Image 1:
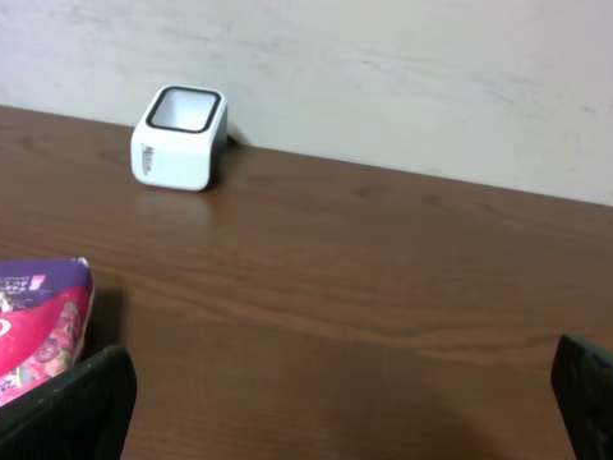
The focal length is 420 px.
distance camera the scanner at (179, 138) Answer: 0.463m
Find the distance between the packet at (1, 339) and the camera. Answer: 0.220m
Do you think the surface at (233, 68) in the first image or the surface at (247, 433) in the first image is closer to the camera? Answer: the surface at (247, 433) in the first image
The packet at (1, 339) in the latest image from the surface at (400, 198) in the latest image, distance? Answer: 0.425m
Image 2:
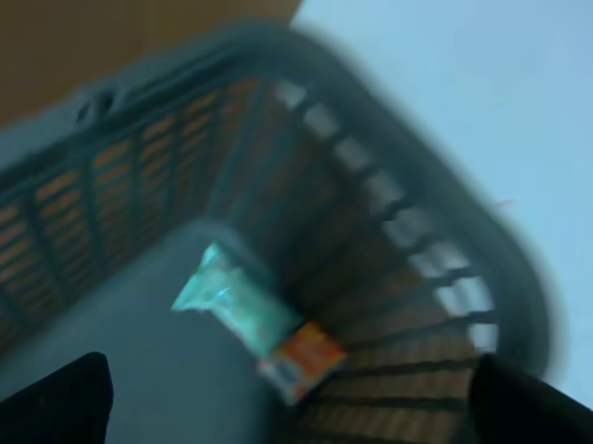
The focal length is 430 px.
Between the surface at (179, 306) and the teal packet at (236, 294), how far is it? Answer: 0.057m
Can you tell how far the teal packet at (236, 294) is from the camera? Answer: 0.420m
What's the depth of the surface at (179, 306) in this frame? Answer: 0.416m
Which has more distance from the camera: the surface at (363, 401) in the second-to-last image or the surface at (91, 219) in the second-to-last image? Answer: the surface at (91, 219) in the second-to-last image
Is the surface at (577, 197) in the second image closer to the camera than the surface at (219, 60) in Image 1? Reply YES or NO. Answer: YES
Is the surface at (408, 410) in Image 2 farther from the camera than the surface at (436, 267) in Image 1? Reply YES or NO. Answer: NO
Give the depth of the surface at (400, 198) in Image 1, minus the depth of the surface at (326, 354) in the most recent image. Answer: 0.104m
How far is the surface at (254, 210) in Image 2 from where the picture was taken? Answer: 0.435m
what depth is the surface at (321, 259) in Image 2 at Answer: 0.409m
